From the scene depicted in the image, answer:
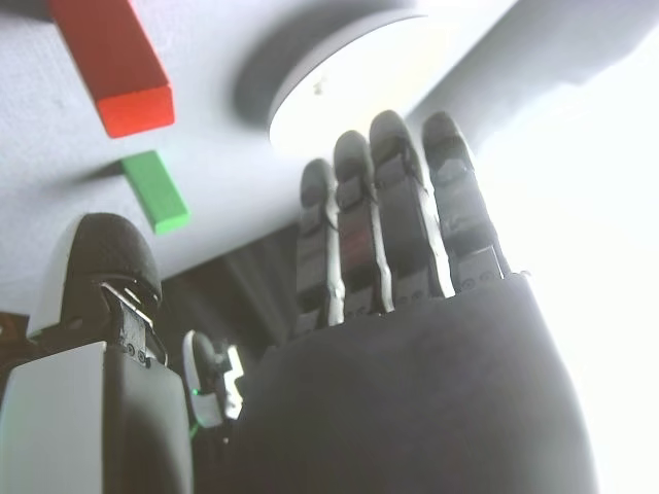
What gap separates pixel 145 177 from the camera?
259 millimetres

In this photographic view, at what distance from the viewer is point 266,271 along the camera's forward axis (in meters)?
0.79

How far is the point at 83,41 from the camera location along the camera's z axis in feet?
0.40

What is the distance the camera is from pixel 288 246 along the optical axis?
32.01 inches

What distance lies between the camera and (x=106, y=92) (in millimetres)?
121

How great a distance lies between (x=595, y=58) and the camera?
1.235 feet

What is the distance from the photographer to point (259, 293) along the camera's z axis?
31.00 inches
